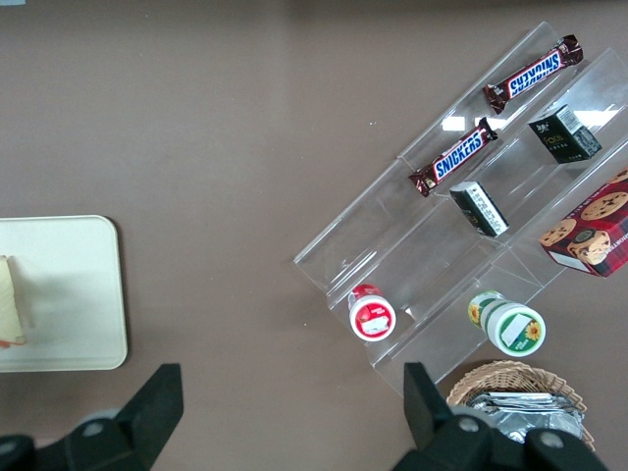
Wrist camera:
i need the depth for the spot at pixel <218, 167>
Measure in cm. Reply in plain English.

Maybe 60.1cm.

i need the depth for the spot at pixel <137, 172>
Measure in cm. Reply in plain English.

Maybe 60.6cm.

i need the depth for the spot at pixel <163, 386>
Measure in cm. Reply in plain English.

Maybe 12.3cm.

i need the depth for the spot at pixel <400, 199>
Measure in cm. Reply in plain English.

Maybe 60.1cm.

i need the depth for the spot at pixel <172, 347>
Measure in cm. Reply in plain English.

Maybe 63.4cm.

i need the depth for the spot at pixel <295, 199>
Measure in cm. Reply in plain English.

Maybe 60.7cm.

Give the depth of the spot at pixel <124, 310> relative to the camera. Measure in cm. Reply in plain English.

Roughly 62.9cm from the viewpoint.

